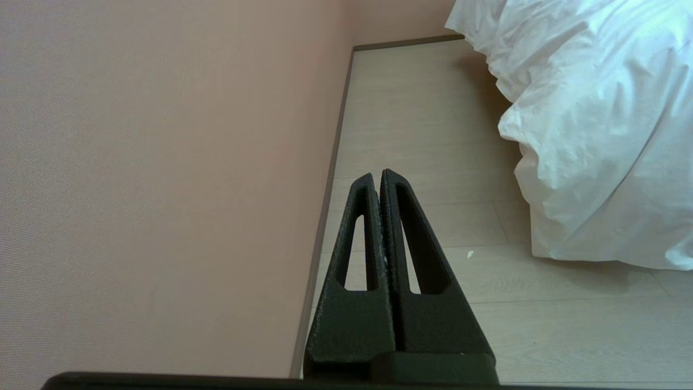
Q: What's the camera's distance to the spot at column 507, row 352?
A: Around 76.8 centimeters
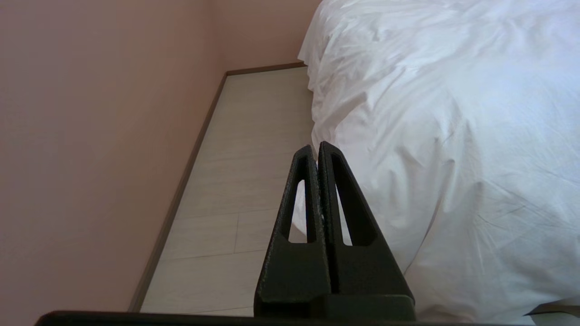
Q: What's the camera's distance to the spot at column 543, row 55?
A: Around 52.4 centimeters
